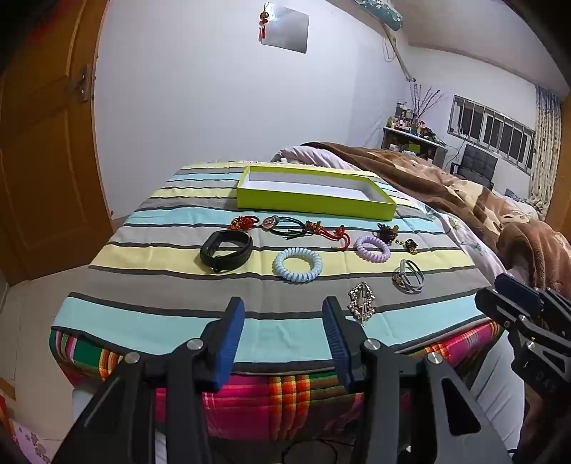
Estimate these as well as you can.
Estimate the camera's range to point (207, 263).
Approximately 226 millimeters.

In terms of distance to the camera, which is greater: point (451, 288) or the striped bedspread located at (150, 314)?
Point (451, 288).

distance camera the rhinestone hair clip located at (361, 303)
Approximately 200 millimeters.

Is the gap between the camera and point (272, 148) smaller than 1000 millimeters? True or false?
False.

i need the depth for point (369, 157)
Approximately 850 millimeters.

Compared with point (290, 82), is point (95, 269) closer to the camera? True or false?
True.

